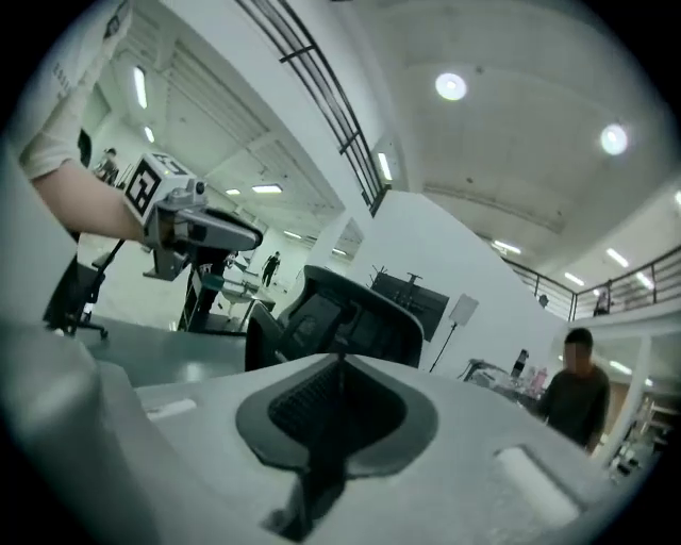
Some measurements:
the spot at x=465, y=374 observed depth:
1.52 m.
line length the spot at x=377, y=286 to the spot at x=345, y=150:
2.22 m.
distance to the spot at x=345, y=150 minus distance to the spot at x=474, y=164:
-1.39 m.
